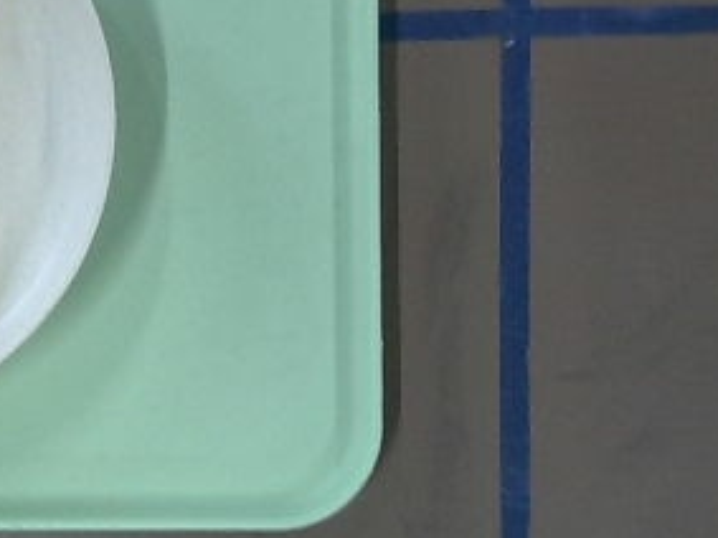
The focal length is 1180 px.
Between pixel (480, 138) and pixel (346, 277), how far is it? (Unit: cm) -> 7 centimeters
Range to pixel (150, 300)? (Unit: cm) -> 40 centimeters
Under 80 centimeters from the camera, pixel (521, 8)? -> Yes
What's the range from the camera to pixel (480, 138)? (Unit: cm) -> 41 centimeters
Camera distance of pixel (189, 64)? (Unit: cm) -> 40 centimeters
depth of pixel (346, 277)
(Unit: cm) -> 40 centimeters
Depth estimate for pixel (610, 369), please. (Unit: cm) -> 41 centimeters
